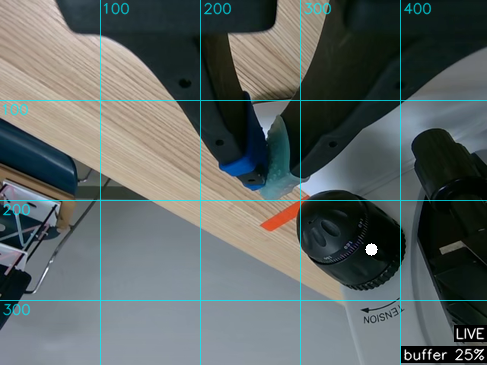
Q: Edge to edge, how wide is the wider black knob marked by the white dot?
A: 7.0 cm
